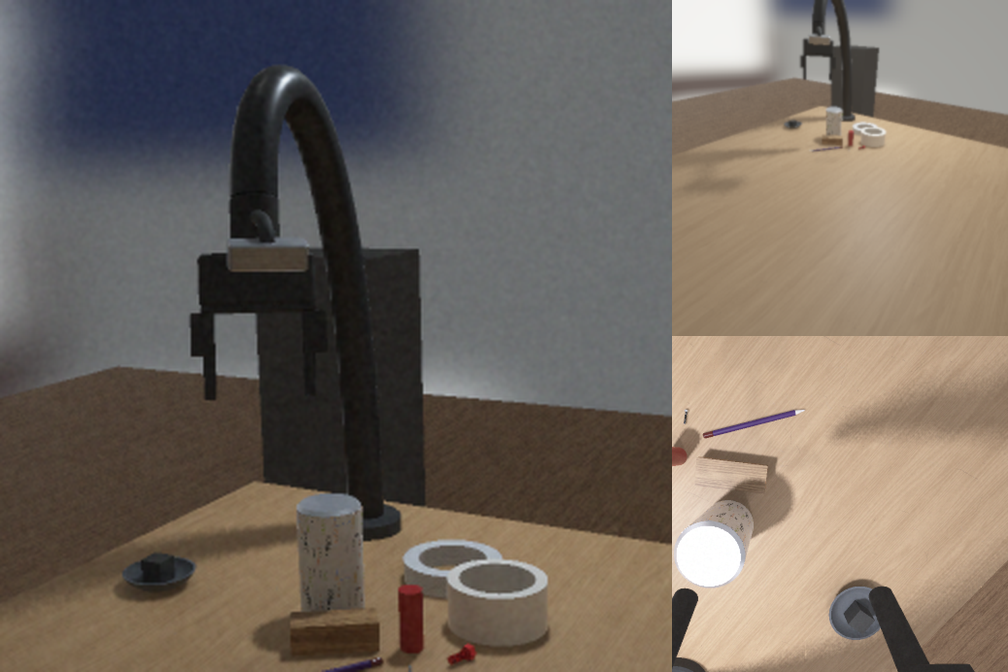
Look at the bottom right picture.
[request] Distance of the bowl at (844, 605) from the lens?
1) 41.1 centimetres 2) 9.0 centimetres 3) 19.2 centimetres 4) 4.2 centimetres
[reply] 1
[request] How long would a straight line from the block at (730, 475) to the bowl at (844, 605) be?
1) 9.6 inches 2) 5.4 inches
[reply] 1
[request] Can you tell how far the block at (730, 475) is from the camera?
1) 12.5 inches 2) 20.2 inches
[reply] 1
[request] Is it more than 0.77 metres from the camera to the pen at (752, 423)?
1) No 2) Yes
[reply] 1
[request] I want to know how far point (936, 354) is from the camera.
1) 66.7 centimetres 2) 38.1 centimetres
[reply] 2
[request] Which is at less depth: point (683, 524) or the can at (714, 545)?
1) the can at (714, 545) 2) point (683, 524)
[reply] 1
